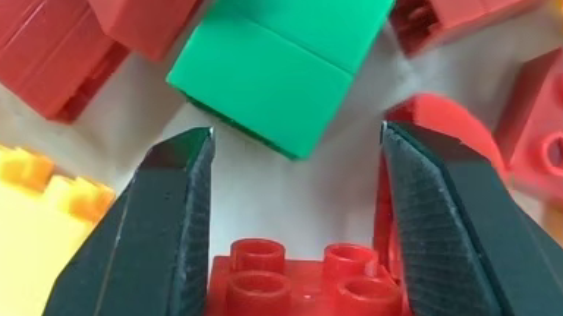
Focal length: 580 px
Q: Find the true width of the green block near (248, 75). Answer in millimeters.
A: 18 millimetres
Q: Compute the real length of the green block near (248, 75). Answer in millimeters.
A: 30 millimetres
